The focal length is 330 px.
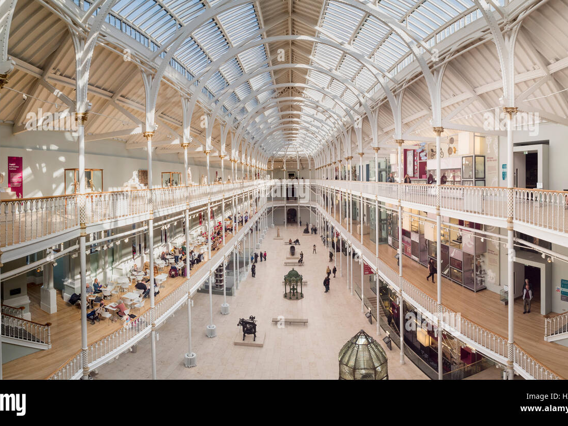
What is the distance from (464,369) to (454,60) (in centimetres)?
1369

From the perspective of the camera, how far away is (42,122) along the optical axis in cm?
1516

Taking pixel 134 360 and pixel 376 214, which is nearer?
pixel 134 360

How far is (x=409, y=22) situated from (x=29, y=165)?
19462 millimetres

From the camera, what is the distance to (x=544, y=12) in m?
10.3

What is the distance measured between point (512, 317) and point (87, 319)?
15416 mm

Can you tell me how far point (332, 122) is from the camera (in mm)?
39079

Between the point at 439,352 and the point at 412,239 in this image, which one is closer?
the point at 439,352

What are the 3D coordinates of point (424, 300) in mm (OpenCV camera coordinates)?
(6121, 3819, 14406)

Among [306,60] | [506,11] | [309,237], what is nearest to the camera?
[506,11]

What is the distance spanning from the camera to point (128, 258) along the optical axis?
2195cm

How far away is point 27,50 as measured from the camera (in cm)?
1123

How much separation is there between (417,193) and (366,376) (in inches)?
355

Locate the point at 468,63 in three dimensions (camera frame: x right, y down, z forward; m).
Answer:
(8.08, -6.55, 14.49)

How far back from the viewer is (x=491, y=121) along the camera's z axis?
16.5 metres

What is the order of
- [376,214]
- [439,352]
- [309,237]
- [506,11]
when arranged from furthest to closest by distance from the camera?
[309,237], [376,214], [439,352], [506,11]

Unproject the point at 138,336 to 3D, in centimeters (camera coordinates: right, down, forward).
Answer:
(-539, 460, 1216)

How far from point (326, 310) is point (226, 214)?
29.7 m

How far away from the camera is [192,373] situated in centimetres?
1551

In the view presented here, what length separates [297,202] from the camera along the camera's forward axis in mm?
65398

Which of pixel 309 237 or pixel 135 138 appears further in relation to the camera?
pixel 309 237

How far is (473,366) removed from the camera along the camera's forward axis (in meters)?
14.6

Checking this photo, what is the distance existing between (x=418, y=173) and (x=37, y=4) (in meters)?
24.8
